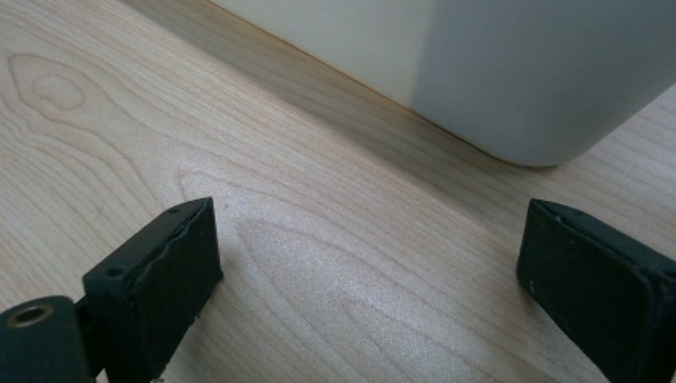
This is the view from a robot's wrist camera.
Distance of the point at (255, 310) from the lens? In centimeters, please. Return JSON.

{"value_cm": 10}

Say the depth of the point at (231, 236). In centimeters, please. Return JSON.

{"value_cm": 11}

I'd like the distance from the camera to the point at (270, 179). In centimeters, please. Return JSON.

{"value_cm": 11}

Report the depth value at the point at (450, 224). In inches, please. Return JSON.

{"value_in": 4}

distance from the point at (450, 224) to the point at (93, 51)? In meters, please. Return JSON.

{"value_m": 0.16}

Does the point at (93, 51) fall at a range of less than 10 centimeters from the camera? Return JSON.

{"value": false}

